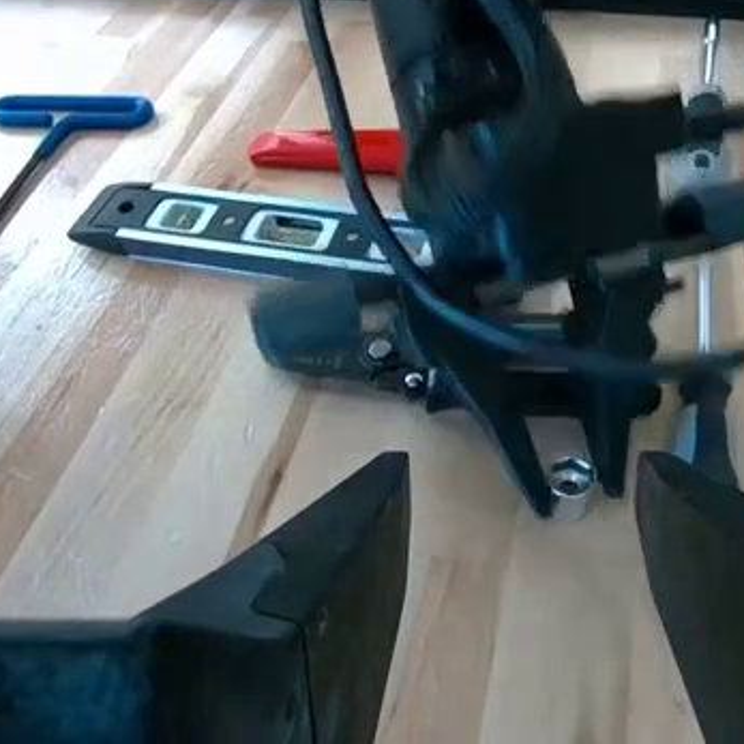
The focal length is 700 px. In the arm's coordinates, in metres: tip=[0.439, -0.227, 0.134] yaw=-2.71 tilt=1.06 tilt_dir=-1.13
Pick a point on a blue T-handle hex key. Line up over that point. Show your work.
Blue T-handle hex key: pixel (58, 112)
Going straight down, the gripper lands at: (515, 716)
Error right in the picture ≈ -0.267 m
Error up in the picture ≈ 0.336 m
Picture right, in the arm's axes = (cos(yaw), sin(yaw)) = (cos(-2.71), sin(-2.71)) = (-0.908, -0.418)
Picture up, in the arm's axes = (-sin(yaw), cos(yaw)) = (0.418, -0.908)
Move = error right * picture right + error up * picture up = -0.267 * (-0.908, -0.418) + 0.336 * (0.418, -0.908) = (0.383, -0.193) m
New position = tip + move = (0.439, -0.227) + (0.383, -0.193) = (0.822, -0.420) m
Distance to move = sqrt(0.383^2 + (-0.193)^2) = 0.429 m
Already lined up (within 0.02 m)? 0.429 >= 0.02, so no
